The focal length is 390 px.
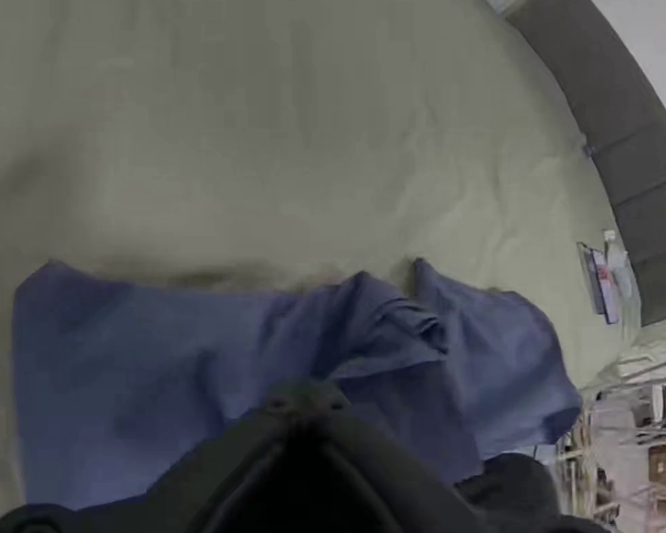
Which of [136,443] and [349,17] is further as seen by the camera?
[349,17]

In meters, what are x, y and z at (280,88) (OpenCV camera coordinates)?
(-0.039, -0.135, 0.272)

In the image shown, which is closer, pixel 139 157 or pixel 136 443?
pixel 136 443

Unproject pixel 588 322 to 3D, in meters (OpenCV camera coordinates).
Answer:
(0.442, 0.107, 0.578)

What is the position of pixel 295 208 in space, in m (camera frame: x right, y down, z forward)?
(-0.024, -0.037, 0.246)

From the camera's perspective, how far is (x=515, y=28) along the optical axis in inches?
42.79

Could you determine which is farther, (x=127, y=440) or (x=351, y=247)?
(x=351, y=247)

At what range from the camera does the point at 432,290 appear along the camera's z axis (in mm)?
290

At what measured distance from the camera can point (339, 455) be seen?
79 mm

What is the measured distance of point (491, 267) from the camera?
39.1cm

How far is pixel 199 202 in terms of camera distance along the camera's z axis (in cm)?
20.4

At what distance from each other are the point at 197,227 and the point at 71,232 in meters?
0.068

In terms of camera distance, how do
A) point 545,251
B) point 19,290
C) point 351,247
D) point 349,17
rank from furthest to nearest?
point 545,251 → point 349,17 → point 351,247 → point 19,290

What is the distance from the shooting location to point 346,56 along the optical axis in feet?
1.133

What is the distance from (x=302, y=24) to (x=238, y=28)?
0.275ft

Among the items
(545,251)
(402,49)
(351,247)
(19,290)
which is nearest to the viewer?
(19,290)

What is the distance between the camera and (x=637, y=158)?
81.7 cm

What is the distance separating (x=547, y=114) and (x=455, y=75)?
45.5 cm

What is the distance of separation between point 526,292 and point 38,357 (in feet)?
1.530

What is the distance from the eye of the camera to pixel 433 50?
50.3 centimetres

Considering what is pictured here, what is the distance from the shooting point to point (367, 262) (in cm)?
27.3

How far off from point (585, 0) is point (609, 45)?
0.204 m

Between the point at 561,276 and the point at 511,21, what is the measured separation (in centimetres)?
108.6
